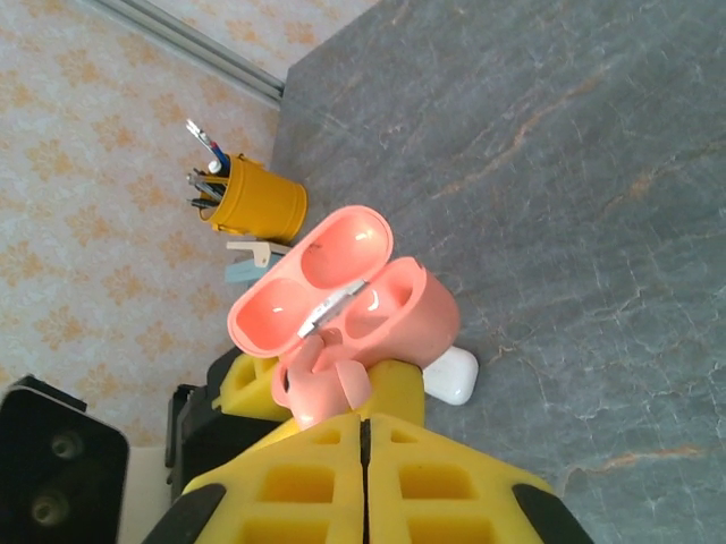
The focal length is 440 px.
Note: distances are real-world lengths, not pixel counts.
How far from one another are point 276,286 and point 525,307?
0.837 feet

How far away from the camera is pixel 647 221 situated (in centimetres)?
29.1

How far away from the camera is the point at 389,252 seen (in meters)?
0.13

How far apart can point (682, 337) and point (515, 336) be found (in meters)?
0.11

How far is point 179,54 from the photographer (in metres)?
0.72

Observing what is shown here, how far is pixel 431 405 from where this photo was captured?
1.255ft

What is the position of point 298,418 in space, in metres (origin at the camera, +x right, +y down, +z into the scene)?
(-0.018, 0.040, 0.117)

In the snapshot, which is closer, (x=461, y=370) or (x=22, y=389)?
(x=22, y=389)

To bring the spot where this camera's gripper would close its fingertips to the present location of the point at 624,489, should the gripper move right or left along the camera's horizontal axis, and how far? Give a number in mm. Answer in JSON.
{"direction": "right", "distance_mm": 154}

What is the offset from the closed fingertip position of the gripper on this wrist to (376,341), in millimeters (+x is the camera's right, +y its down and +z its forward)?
(2, -15, 28)

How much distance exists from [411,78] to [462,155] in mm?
145

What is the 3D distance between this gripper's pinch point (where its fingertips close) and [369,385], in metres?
0.03

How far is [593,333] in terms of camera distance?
0.30 m

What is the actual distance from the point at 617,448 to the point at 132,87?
753 mm

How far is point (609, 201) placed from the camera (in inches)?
12.28

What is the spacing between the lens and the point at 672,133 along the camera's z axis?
0.29 metres

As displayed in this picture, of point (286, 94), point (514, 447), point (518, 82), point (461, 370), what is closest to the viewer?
point (514, 447)

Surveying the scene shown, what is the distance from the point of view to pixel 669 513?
0.808 feet

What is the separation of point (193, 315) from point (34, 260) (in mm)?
223

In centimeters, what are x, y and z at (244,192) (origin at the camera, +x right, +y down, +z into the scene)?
(-15.3, -9.5, 55.1)

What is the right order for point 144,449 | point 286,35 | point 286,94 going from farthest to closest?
point 286,94 → point 286,35 → point 144,449

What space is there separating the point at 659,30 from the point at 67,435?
0.41 m

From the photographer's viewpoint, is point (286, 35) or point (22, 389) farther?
point (286, 35)

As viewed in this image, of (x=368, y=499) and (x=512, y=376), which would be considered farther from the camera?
(x=512, y=376)

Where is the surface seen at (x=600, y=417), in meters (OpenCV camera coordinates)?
(0.150, 0.096, 0.284)

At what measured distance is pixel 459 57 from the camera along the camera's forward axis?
459mm

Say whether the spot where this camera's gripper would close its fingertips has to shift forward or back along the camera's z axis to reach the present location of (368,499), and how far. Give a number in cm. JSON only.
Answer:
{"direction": "back", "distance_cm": 3.2}
